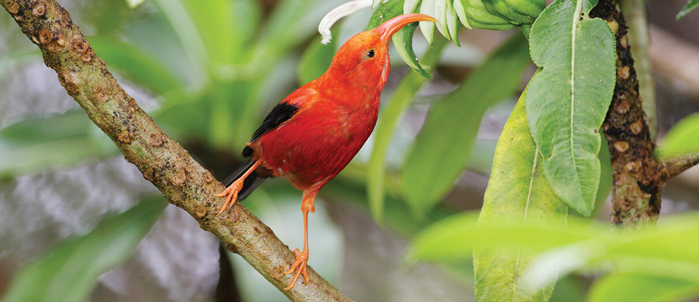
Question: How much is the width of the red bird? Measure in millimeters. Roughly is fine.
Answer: Approximately 40 millimeters.

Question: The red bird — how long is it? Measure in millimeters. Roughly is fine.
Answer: That's around 123 millimeters.

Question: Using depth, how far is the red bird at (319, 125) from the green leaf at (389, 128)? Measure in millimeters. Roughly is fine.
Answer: roughly 114 millimeters

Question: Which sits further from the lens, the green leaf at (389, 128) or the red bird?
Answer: The green leaf is farther.

